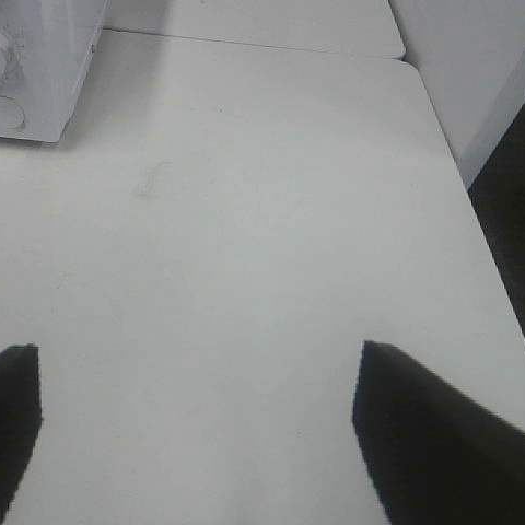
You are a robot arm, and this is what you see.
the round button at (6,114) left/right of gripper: Left.
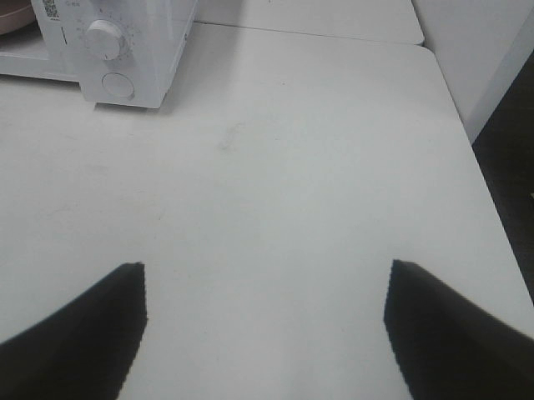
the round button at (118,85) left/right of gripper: Left.
